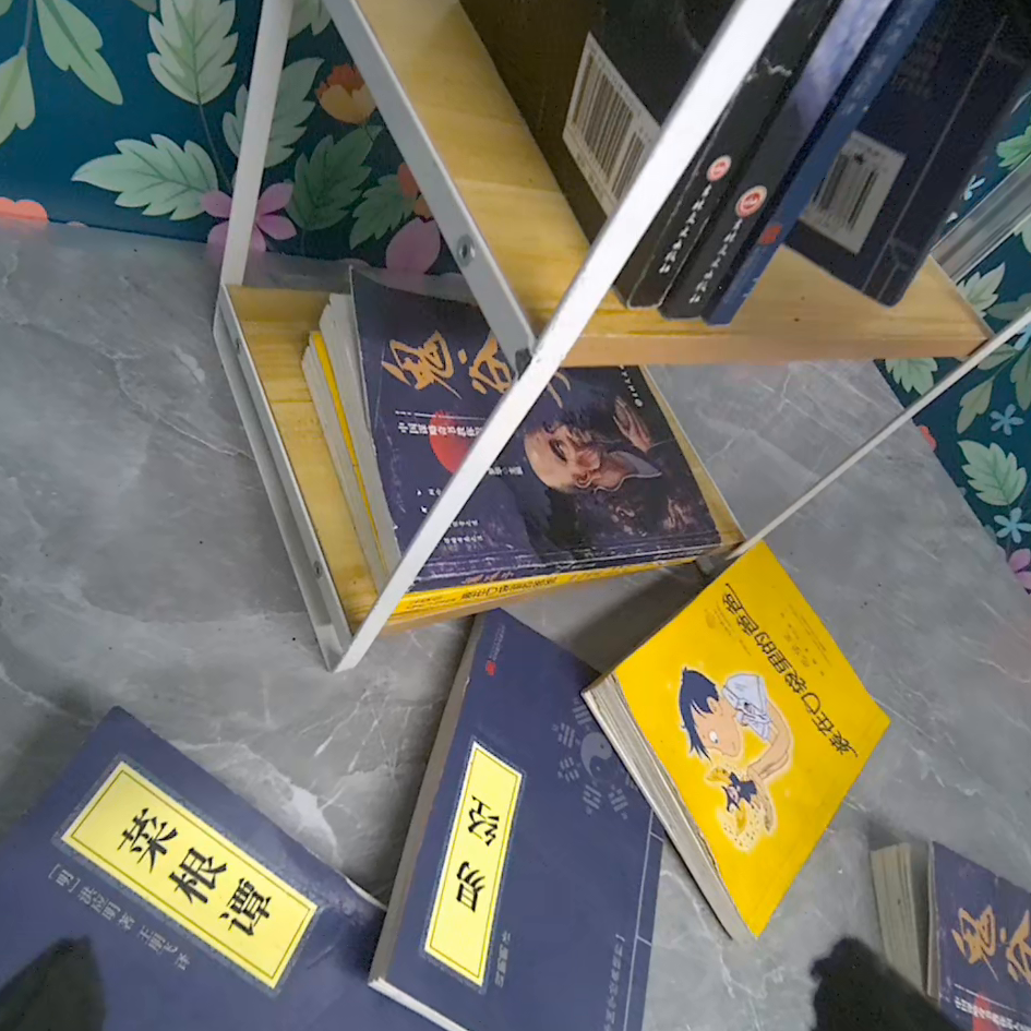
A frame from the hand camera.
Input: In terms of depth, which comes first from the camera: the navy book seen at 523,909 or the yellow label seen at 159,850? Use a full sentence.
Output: Of the navy book seen at 523,909 and the yellow label seen at 159,850, nearest the camera position is the yellow label.
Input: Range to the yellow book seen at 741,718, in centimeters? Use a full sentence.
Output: In this image, the depth of the yellow book seen at 741,718 is roughly 42.5 cm.
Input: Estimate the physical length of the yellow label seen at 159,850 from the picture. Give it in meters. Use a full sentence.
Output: At full length, the yellow label seen at 159,850 measures close to 0.092 m.
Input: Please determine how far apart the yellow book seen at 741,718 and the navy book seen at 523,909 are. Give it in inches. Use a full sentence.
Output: The distance from the yellow book seen at 741,718 to the navy book seen at 523,909 is 7.2 in.
